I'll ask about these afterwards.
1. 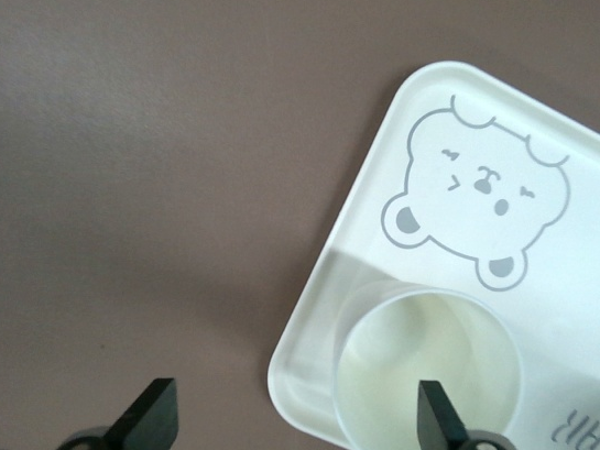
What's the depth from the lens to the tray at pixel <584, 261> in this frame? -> 24.1 centimeters
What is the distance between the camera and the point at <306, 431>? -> 23.2 centimeters
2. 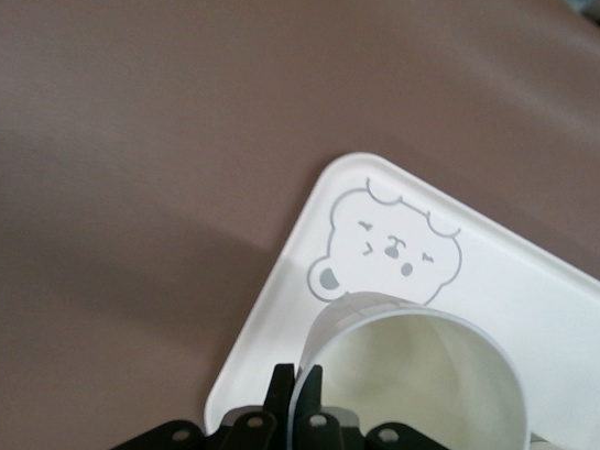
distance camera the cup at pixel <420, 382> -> 19.7 centimeters
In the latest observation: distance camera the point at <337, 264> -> 28.8 centimeters
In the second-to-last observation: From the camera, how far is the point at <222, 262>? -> 24.3 centimeters
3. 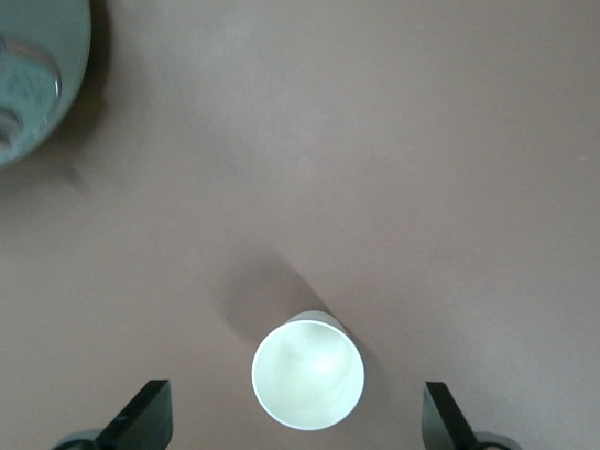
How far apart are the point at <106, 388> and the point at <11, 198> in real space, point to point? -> 18.9 centimeters
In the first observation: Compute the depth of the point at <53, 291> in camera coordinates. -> 24.3 centimeters
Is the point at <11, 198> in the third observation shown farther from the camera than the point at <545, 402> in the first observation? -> yes
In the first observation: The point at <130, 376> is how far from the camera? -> 24.5 centimeters
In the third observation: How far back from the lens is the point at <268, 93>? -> 36.8 centimeters
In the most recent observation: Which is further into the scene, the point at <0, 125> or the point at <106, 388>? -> the point at <106, 388>
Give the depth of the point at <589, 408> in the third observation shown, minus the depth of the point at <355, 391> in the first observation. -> 13.2 centimeters
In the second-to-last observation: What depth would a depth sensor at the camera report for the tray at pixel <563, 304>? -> 30.7 centimeters
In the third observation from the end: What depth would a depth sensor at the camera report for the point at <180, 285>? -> 24.3 centimeters
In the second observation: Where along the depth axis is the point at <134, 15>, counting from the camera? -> 28.2 centimeters
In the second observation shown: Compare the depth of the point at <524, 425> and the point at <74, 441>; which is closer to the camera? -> the point at <524, 425>
